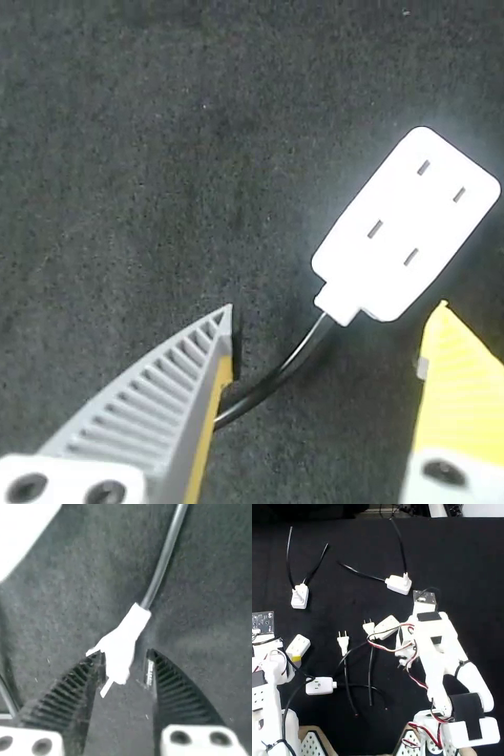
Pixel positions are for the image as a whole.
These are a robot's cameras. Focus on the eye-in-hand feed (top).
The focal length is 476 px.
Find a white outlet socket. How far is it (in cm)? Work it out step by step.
Position in the image: (406, 241)
Edges: (334, 315), (463, 153)
Size in pixels = √((463 - 334)² + (315 - 153)²) = 207 px
Real size ≈ 5.6 cm
Depth = focal length × real size / size in pixels = 476 × 5.6 / 207 = 12.9 cm
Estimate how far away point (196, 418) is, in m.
0.092
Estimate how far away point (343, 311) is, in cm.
13.4
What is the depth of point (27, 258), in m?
0.157
